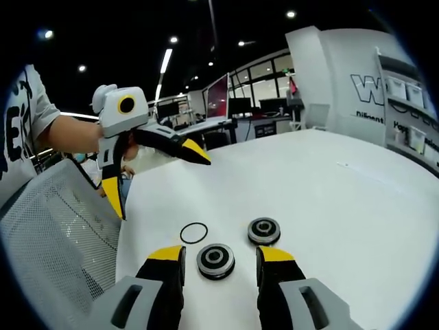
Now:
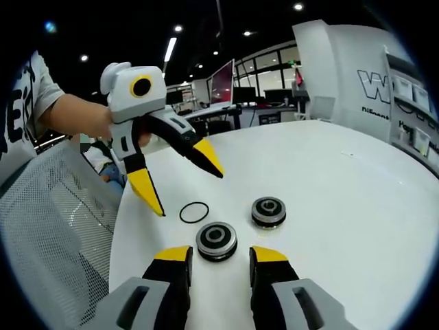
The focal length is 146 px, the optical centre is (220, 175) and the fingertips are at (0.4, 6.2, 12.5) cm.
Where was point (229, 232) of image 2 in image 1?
[227, 253]
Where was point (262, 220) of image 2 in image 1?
[258, 240]
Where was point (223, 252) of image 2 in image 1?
[222, 271]
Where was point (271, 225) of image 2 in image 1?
[267, 244]
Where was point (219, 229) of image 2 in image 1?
[217, 251]
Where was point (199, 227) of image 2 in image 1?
[199, 248]
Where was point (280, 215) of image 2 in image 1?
[275, 235]
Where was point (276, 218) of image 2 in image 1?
[271, 238]
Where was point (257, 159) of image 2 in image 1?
[253, 176]
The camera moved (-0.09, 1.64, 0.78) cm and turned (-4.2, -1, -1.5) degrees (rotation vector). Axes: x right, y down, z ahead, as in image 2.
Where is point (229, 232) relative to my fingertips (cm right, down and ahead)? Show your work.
Same point in image 1: (227, 253)
Lens distortion: small
With the camera's turn undone = (227, 253) rotated by (4.2, 1, 1.5) degrees = (227, 240)
Shift in y = 240 - 232 = 8 px, too small to triangulate
Depth by eye ~ 13.9 cm
Right of the camera ~ 0.9 cm
Down from the camera ~ 5.7 cm
Offset = (right, down, depth) - fingertips = (0.9, 5.7, 13.9) - (0.4, 6.2, 12.5) = (0.5, -0.5, 1.4) cm
Between the fingers? maybe
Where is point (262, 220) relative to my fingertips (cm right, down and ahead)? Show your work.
Same point in image 1: (258, 240)
Lens distortion: small
With the camera's turn undone = (258, 240) rotated by (4.2, 1, 1.5) degrees = (258, 229)
Shift in y = 229 - 220 = 9 px, too small to triangulate
Depth by eye ~ 15.1 cm
Right of the camera ~ 4.6 cm
Down from the camera ~ 5.0 cm
Offset = (right, down, depth) - fingertips = (4.6, 5.0, 15.1) - (0.4, 6.2, 12.5) = (4.2, -1.2, 2.6) cm
Between the fingers? no
